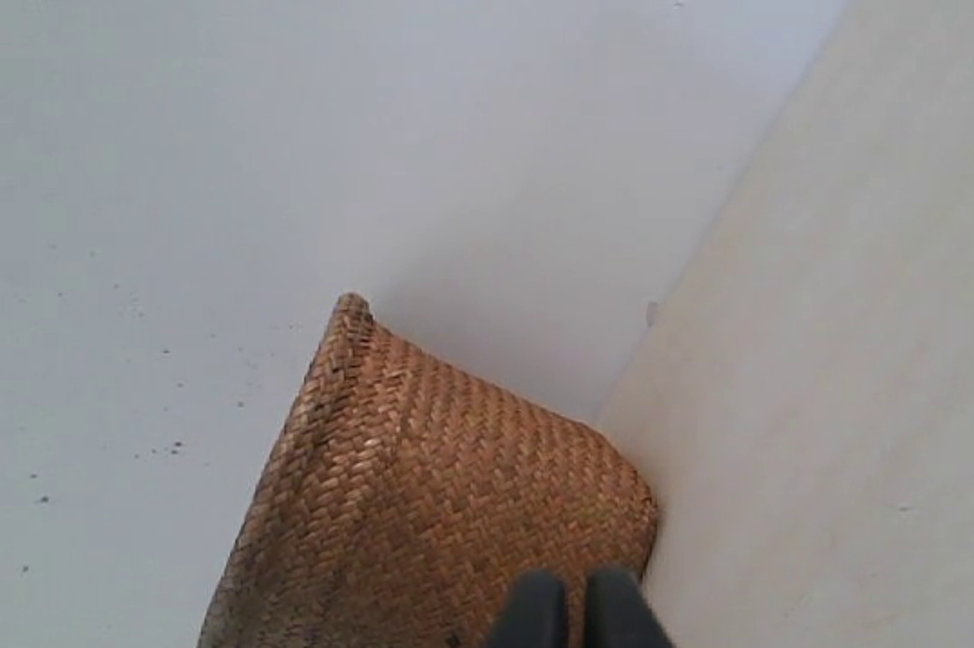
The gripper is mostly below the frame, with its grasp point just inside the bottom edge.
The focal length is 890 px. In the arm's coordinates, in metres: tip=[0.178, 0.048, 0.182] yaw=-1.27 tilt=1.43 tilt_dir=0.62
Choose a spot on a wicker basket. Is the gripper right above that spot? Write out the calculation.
Wicker basket: at (426, 525)
Going straight down, the gripper lands: right of the picture
Offset right in the picture ≈ -0.300 m
Offset up in the picture ≈ 0.277 m
Picture right, in the arm's axes = (cos(yaw), sin(yaw)) = (cos(-1.27), sin(-1.27)) = (0.296, -0.955)
Picture up, in the arm's axes = (-sin(yaw), cos(yaw)) = (0.955, 0.296)
Move = offset right × picture right + offset up × picture up = -0.300 × (0.296, -0.955) + 0.277 × (0.955, 0.296) = (0.176, 0.368) m
Goal = tip + move = (0.178, 0.048) + (0.176, 0.368) = (0.354, 0.416) m
Length of the move = √(0.176² + 0.368²) = 0.408 m
Lined up (within 0.02 m)? 0.408 ≥ 0.02, so no
